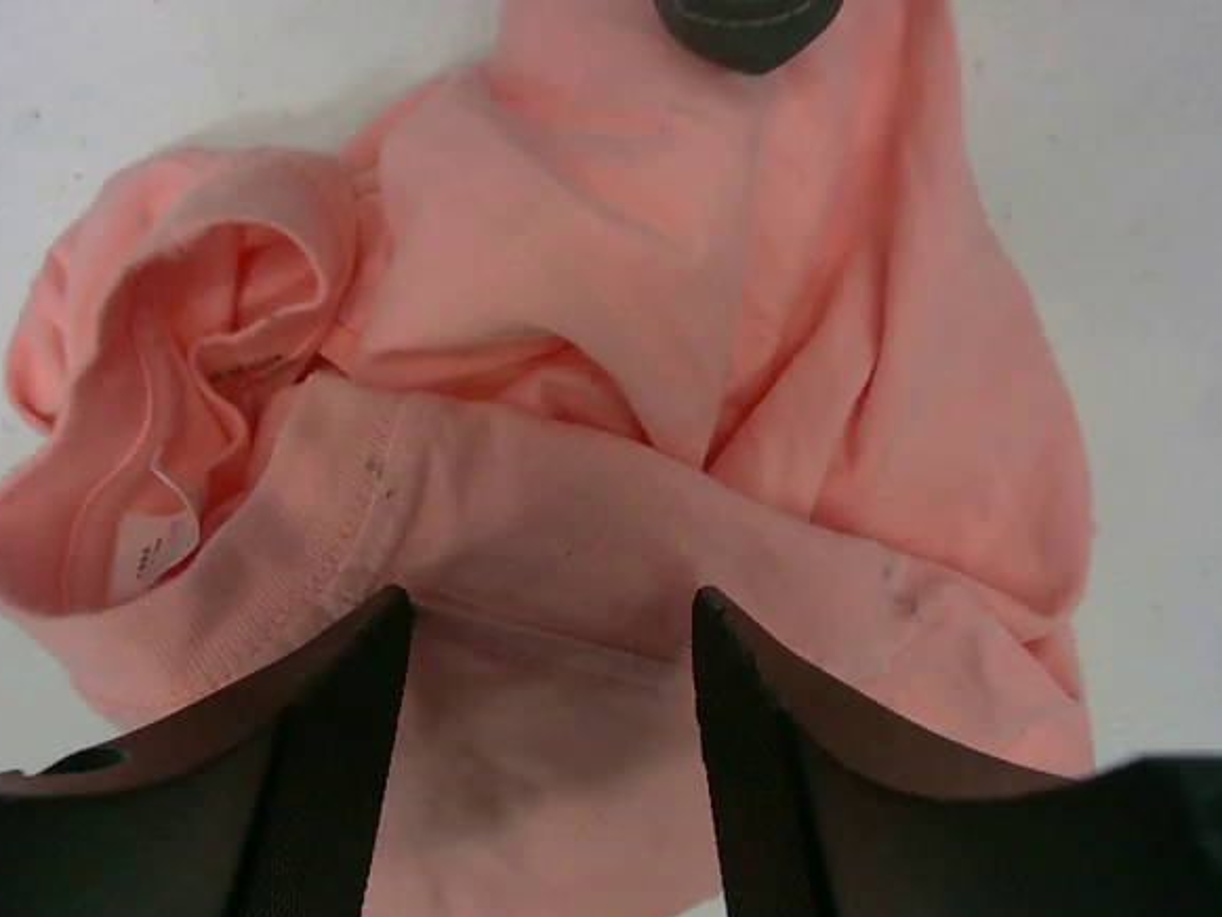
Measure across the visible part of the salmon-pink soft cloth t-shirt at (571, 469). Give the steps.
Actual size ≈ 20.2 cm
Edges: (61, 660), (1028, 299)
Apparent size = √((1028 − 61)² + (660 − 299)²) = 1032 px
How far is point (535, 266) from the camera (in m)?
0.14
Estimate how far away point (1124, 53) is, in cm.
20.2
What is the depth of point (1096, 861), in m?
0.04
